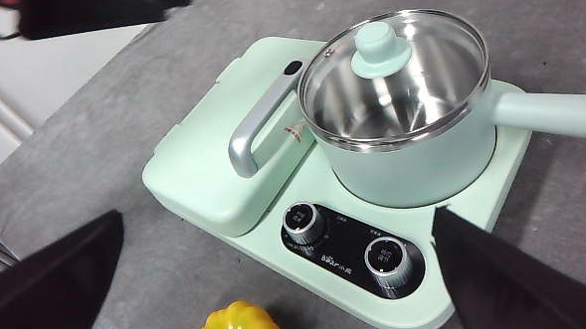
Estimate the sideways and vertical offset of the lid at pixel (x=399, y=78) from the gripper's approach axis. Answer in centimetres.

right by 9.6 and down by 2.8

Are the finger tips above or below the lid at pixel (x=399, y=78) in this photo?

Below.

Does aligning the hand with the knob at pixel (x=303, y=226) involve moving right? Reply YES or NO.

YES.

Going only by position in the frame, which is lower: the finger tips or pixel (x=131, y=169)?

The finger tips.

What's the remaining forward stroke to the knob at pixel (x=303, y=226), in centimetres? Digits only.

22.7

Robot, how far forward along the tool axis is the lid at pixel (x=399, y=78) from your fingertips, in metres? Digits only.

0.237

